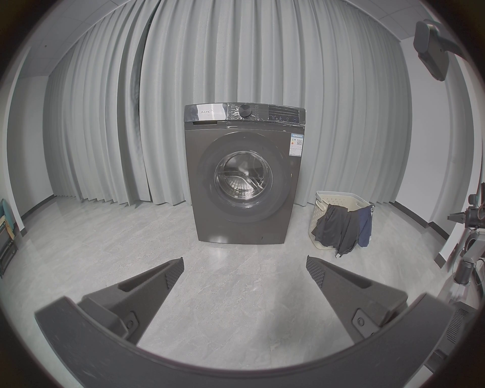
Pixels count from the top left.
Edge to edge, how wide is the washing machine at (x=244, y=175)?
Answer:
about 58.0 centimeters
